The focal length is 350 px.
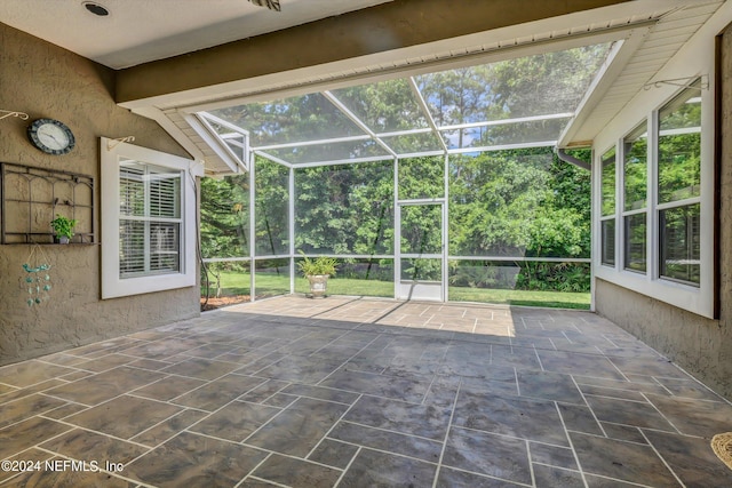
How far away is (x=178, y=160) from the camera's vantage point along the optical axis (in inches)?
176

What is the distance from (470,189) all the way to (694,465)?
5.24m

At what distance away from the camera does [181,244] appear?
181 inches

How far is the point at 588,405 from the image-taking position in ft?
7.41

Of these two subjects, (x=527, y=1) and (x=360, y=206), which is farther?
(x=360, y=206)

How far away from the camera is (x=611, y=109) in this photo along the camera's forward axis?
4.11 m

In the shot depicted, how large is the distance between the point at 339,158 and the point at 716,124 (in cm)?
531

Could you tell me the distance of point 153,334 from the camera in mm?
3965

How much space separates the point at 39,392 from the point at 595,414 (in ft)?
12.1

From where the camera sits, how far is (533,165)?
614cm

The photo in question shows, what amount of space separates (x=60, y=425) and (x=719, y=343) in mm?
4232

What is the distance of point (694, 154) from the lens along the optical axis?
108 inches

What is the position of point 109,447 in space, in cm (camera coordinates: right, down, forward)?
(-131, 104, 177)

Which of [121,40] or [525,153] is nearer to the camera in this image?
[121,40]

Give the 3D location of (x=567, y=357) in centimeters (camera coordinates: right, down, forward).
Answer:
(187, 105, 322)

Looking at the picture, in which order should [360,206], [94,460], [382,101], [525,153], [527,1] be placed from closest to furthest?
[94,460] < [527,1] < [382,101] < [525,153] < [360,206]

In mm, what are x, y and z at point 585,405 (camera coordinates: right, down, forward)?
(1426, 1050, 2260)

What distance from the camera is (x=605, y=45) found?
114 inches

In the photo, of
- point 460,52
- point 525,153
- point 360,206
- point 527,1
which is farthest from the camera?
point 360,206

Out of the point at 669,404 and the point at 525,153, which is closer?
the point at 669,404

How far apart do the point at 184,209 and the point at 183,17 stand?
97.7 inches

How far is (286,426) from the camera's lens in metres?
1.98

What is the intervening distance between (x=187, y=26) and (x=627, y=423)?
4.23 metres
